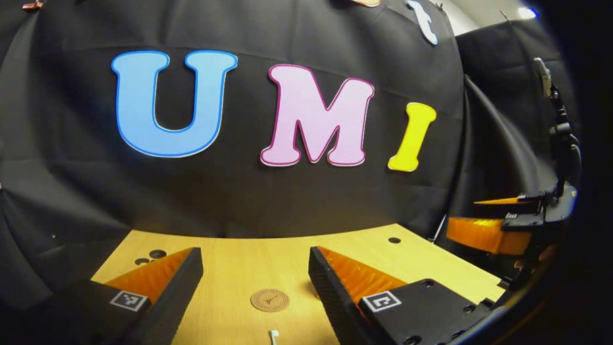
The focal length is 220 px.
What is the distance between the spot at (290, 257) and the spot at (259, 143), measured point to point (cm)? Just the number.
41.2
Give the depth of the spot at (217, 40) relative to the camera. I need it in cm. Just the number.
42.7
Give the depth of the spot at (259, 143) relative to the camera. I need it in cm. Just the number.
56.8
